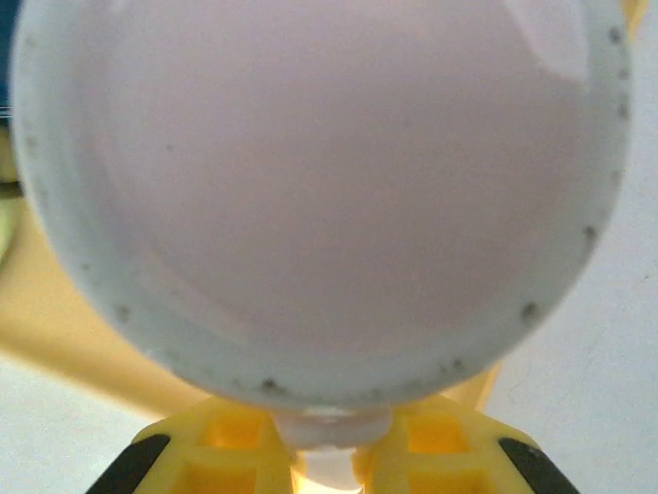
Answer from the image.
[request] I need the actual distance from the point at (652, 164) to the point at (611, 458), not the on-screen one. (in centimetres) Format: JSON
[reply] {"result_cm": 12.3}
[request] Need depth of the point at (652, 164) from the camera. (in centimetres) Format: JSON
[reply] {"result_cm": 16.4}
[request] How far are the point at (618, 469) and the point at (567, 320) from each other in centimetres? Format: JSON
[reply] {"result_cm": 6.6}
